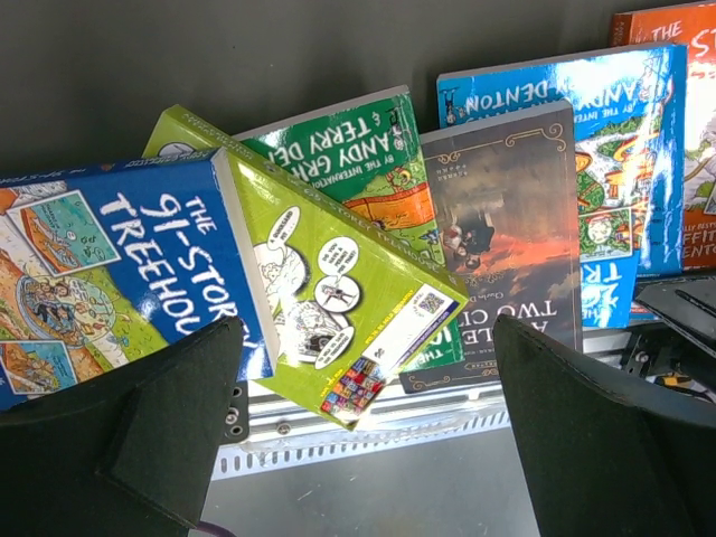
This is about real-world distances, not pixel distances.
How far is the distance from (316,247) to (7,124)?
17.4cm

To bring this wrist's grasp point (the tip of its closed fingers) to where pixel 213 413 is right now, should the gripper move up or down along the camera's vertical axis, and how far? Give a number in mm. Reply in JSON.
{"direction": "down", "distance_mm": 22}

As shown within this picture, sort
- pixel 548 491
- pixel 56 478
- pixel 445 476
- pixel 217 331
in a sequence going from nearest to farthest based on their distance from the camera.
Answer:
pixel 56 478 → pixel 548 491 → pixel 217 331 → pixel 445 476

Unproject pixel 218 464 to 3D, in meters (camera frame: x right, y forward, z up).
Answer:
(-0.125, 0.374, -0.169)

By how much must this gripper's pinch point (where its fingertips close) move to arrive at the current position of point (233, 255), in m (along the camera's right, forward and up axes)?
(-0.067, 0.071, 0.026)

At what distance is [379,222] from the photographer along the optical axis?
26.3 centimetres

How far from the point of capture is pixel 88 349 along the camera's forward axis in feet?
0.803

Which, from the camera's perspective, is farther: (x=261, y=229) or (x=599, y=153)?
(x=599, y=153)

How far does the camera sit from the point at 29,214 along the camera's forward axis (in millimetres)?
204

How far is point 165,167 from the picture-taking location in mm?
197

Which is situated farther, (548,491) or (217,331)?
(217,331)

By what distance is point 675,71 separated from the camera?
0.262 metres

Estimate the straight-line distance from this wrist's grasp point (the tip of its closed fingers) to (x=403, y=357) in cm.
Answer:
14.4

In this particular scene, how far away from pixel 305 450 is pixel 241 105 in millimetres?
298

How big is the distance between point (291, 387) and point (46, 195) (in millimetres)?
178

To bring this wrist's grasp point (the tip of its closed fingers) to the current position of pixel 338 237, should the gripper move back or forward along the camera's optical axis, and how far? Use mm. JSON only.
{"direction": "forward", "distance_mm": 94}

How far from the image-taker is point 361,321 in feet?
0.888

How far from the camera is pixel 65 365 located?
9.83 inches

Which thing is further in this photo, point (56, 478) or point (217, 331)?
point (217, 331)

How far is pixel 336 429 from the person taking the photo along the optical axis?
397mm

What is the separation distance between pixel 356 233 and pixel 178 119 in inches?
4.18

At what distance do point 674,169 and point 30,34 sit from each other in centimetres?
38.8

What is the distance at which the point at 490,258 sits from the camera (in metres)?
0.303

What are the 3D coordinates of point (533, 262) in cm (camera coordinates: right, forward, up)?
(11.8, 30.5, 0.5)

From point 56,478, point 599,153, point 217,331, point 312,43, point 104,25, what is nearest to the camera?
point 56,478

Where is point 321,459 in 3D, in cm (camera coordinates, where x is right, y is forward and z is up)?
(-4.0, 41.0, -17.9)

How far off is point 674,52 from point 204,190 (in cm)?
27.8
